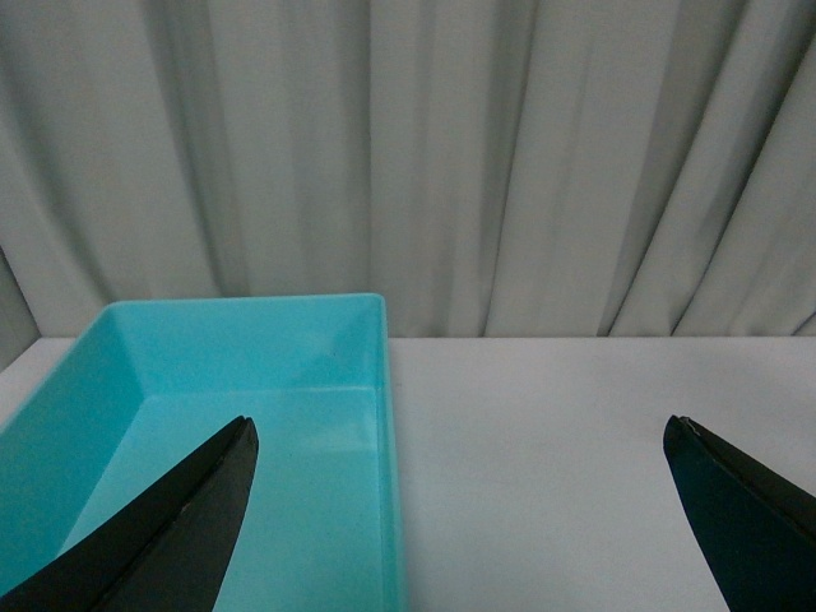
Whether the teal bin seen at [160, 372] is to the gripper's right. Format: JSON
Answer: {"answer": false}
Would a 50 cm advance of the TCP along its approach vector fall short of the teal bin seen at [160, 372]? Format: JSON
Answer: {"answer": false}
